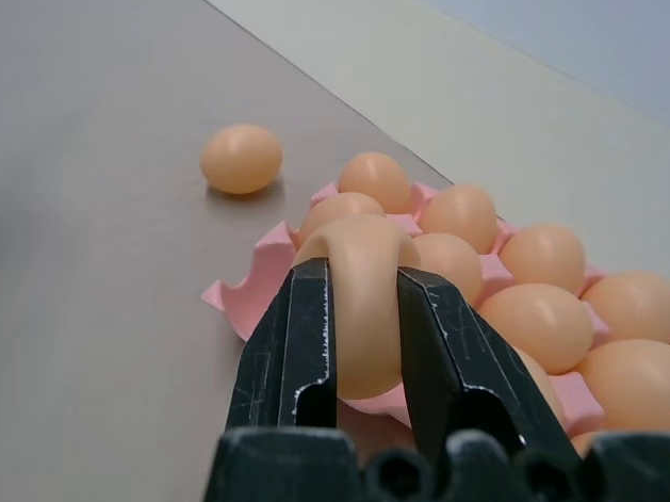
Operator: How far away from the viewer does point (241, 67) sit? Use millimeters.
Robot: Point (241, 67) is at a depth of 396 millimeters.
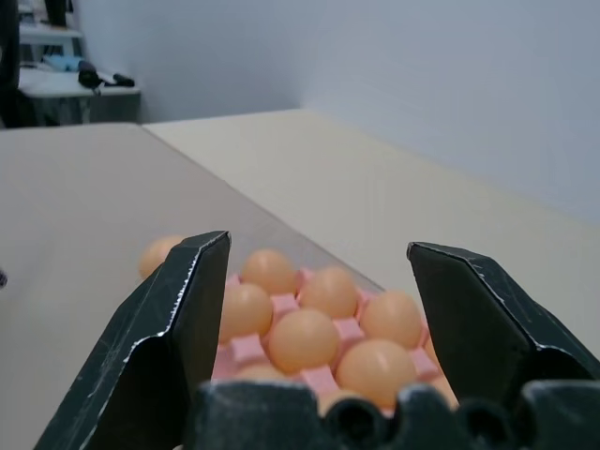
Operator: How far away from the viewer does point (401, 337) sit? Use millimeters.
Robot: Point (401, 337) is at a depth of 230 millimeters.
